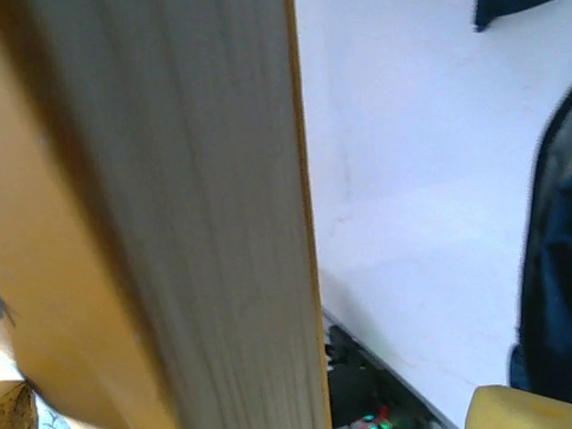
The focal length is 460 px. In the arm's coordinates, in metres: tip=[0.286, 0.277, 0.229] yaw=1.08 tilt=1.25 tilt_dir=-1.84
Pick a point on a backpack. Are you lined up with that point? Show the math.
Backpack: pixel (569, 331)
Where the gripper would land if lowered vertically: (251, 404)
Offset right in the image ~ -0.032 m, ignoring height (the point only appears right of the landing spot because of the viewpoint)
Offset up in the image ~ -0.075 m, ignoring height (the point only appears above the landing spot because of the viewpoint)
Image right, in the arm's axes = (cos(yaw), sin(yaw)) = (cos(1.08), sin(1.08)) = (0.471, 0.882)
Image up, in the arm's axes = (-sin(yaw), cos(yaw)) = (-0.882, 0.471)
Move = offset right * image right + offset up * image up = -0.032 * (0.471, 0.882) + (-0.075) * (-0.882, 0.471) = (0.051, -0.064) m
Target = tip + move = (0.286, 0.277) + (0.051, -0.064) = (0.337, 0.213) m
Distance to move = sqrt(0.051**2 + (-0.064)**2) = 0.082 m
Lined up (within 0.02 m)? 0.082 >= 0.02, so no
